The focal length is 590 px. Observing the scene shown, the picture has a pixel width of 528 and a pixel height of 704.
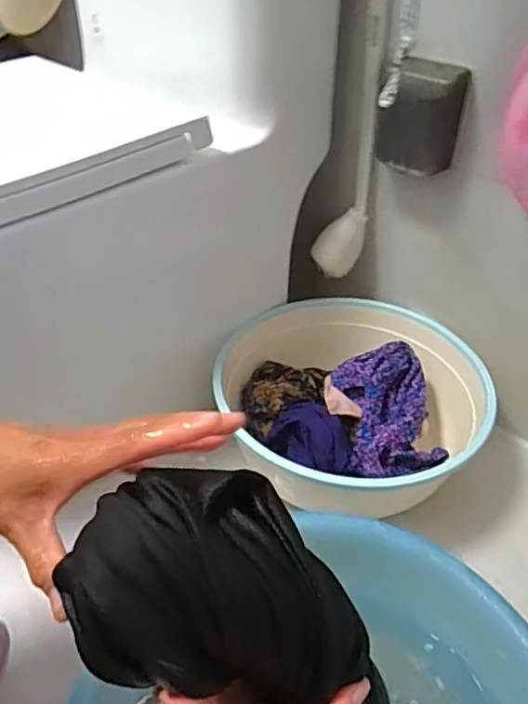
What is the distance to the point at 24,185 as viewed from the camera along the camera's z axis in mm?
534

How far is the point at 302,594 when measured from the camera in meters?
0.304

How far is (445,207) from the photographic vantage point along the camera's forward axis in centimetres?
78.9

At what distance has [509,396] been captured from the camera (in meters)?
0.858

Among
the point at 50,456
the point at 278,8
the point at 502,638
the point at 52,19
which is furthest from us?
the point at 52,19

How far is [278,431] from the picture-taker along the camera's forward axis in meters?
0.809

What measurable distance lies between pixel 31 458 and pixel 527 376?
28.54 inches

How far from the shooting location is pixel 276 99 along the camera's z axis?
33.40 inches

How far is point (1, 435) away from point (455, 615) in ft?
1.440

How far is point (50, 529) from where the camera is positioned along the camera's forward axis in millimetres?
309

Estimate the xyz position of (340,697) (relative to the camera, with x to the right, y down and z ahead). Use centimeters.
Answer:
(4.0, 18.2, 31.0)

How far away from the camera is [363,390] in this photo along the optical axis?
812mm

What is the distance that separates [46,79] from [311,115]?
386 millimetres

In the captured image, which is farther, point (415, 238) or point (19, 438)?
point (415, 238)

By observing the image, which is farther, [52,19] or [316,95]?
[52,19]

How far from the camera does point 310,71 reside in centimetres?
81.2

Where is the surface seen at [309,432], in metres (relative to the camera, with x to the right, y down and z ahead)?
(0.060, 0.109, 0.794)

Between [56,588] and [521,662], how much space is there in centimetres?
41.3

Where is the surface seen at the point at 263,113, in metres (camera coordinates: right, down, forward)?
(-0.001, -0.297, 0.730)

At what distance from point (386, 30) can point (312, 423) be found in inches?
19.72

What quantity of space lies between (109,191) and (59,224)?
0.063m

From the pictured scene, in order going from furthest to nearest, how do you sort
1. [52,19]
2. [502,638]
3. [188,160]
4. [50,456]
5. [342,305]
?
[52,19], [342,305], [188,160], [502,638], [50,456]

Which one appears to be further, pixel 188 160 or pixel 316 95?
pixel 316 95
